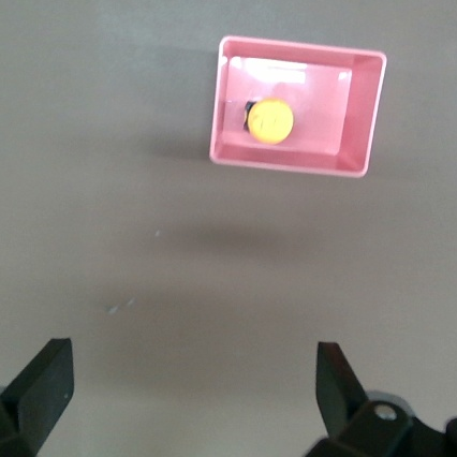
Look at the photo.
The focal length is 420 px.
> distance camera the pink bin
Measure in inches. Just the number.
16.8
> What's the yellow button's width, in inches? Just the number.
1.5
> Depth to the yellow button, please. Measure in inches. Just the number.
13.9
